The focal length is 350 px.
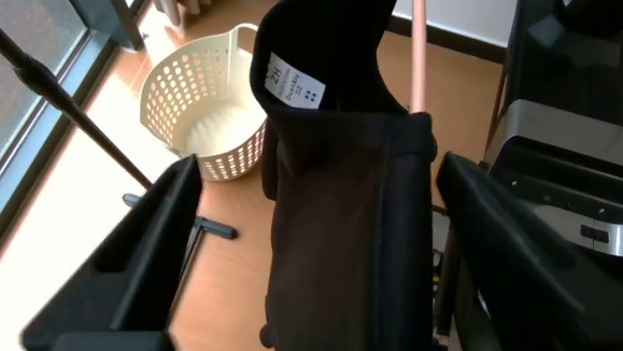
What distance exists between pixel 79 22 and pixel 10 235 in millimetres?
791

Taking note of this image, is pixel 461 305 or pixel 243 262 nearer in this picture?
pixel 461 305

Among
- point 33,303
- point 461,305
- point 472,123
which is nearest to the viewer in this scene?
point 461,305

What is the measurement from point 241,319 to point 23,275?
0.693 meters

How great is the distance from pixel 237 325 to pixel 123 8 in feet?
3.796

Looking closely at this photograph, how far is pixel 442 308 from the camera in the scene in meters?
0.442

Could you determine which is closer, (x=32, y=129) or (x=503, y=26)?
(x=32, y=129)

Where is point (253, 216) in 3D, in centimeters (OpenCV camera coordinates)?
(-19.9, 14.3, 118.9)

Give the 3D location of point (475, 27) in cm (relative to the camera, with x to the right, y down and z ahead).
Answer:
(66.8, -60.5, 145.7)

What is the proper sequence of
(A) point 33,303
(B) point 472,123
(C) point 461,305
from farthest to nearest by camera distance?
1. (B) point 472,123
2. (A) point 33,303
3. (C) point 461,305

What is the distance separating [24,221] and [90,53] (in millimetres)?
648

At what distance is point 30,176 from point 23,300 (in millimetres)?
397

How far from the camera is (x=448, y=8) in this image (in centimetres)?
141.0

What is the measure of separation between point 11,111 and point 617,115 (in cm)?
148.7

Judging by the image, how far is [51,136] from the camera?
1.154 metres

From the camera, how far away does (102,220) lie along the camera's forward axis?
1.121 meters

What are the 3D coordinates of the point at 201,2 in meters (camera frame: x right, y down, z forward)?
(-0.455, -0.715, 1.431)

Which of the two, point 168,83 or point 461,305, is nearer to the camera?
point 461,305

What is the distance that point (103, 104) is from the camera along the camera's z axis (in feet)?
4.181

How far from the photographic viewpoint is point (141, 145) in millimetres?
1237

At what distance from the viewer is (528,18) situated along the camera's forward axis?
46.1 centimetres

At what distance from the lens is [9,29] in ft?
3.280

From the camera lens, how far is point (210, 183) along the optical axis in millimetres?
1216
